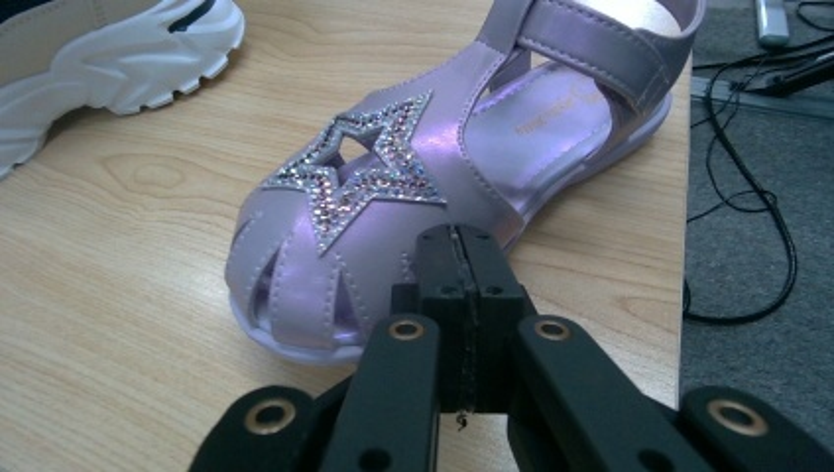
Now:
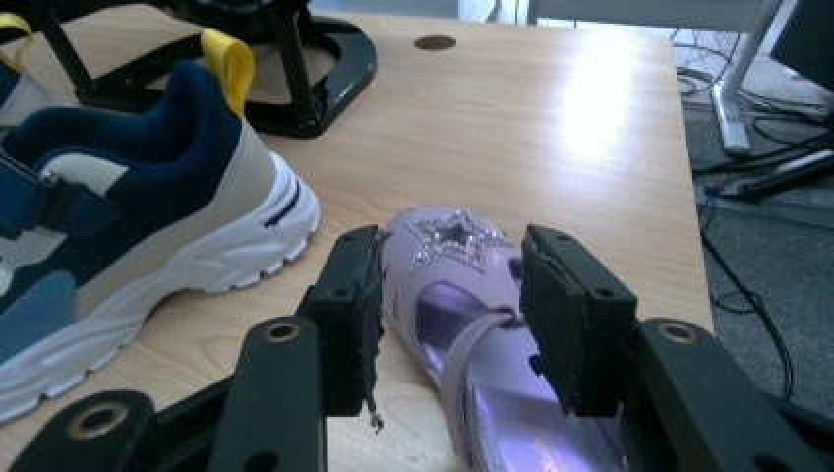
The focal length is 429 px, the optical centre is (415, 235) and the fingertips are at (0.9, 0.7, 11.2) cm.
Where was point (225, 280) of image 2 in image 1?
[131, 96]
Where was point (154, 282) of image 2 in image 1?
[39, 89]
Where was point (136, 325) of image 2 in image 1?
[31, 142]
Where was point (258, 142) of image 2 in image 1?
out of view
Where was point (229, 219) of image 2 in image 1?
[120, 14]
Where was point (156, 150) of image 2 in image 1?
out of view
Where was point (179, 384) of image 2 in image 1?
[76, 198]
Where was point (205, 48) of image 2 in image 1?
out of view
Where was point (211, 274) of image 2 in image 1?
[111, 86]
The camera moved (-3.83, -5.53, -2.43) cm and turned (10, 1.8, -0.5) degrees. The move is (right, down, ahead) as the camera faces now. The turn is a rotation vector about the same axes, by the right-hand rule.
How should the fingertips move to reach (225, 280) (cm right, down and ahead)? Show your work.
Same point in image 1: (131, 96)
Lens distortion: small
Without the rotation = (131, 96) rotated by (-10, -1.8, 0.5) degrees = (124, 171)
Parallax in y = 171 − 280 = -109 px
Pixels from centre = 171 − 235 = -64 px
Depth = (focal length × move down − pixels from centre × move ahead) ÷ parallax = (429 × (-5.53) − (-64) × (-2.43)) ÷ (-109) = (-2372.37 − 155.52) ÷ (-109) = -2527.89 ÷ (-109) = 23.2 cm
Right of the camera = (x − centre x) × depth ÷ focal length = (225 − 415) × 23.2 ÷ 429 = -10.3 cm
Down from the camera = (y − centre y) × depth ÷ focal length = (280 − 235) × 23.2 ÷ 429 = 2.4 cm
From the fingertips = (right, down, depth) − fingertips = (-10.3, 2.4, 23.2) − (0.9, 0.7, 11.2) = (-11.2, 1.7, 12.0) cm
Would closing now pinch that exact spot? no
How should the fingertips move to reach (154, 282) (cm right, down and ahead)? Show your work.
Same point in image 1: (39, 89)
Lens distortion: small
Without the rotation = (39, 89) rotated by (-10, -1.8, 0.5) degrees = (33, 163)
Parallax in x = 33 − 154 = -121 px
Pixels from centre = 33 − 415 = -382 px
Depth = (focal length × move right − pixels from centre × move ahead) ÷ parallax = (429 × (-3.83) − (-382) × (-2.43)) ÷ (-121) = (-1643.07 − 928.26) ÷ (-121) = -2571.33 ÷ (-121) = 21.3 cm
Right of the camera = (x − centre x) × depth ÷ focal length = (154 − 415) × 21.3 ÷ 429 = -13.0 cm
Down from the camera = (y − centre y) × depth ÷ focal length = (282 − 235) × 21.3 ÷ 429 = 2.3 cm
From the fingertips = (right, down, depth) − fingertips = (-13.0, 2.3, 21.3) − (0.9, 0.7, 11.2) = (-13.9, 1.6, 10.1) cm
Would closing now pinch that exact spot? no
